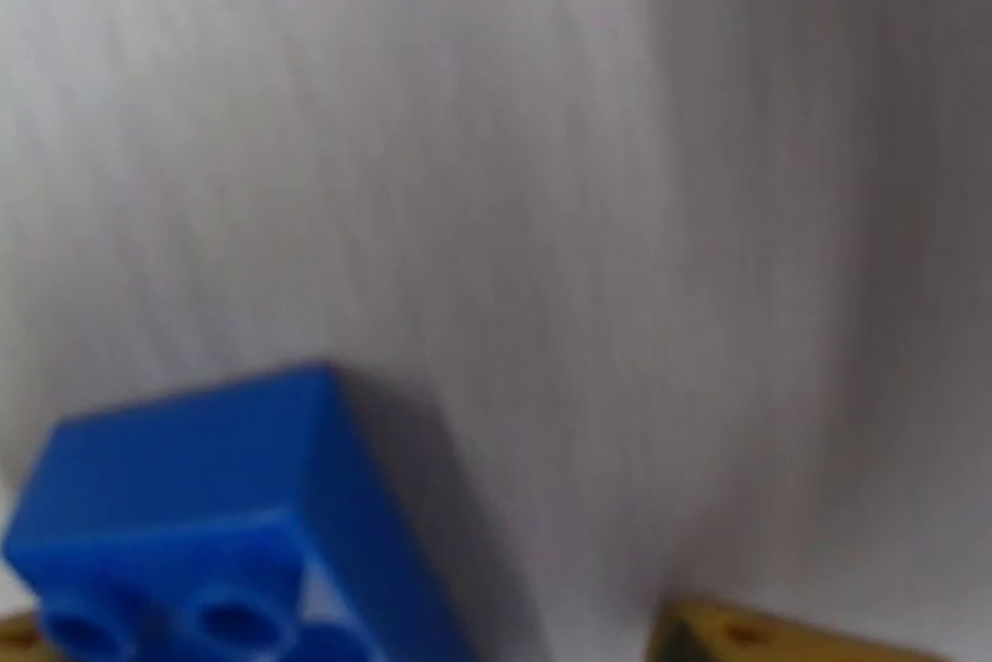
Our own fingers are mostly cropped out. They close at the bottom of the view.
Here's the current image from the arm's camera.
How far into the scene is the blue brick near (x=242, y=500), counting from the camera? Close to 6.1cm.
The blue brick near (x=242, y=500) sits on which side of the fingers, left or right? Left, no doubt.
